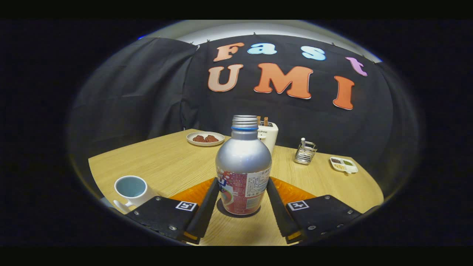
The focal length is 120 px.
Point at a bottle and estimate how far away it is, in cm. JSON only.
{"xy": [243, 173], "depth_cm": 10.7}
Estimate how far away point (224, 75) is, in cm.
83.5
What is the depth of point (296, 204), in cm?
7.0
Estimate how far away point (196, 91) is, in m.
0.98
